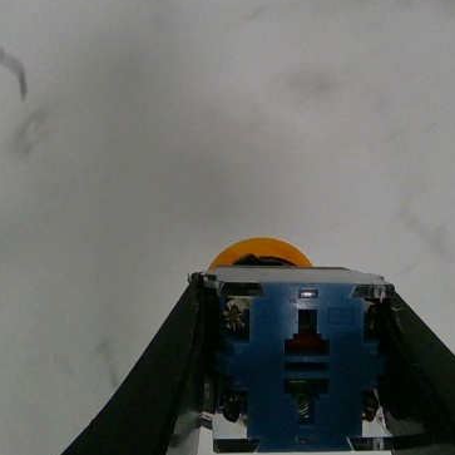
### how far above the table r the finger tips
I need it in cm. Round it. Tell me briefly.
I'd estimate 17 centimeters.

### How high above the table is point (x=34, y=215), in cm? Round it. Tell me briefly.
It's 0 centimeters up.

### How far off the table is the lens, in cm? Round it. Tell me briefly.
It's 27 centimeters up.

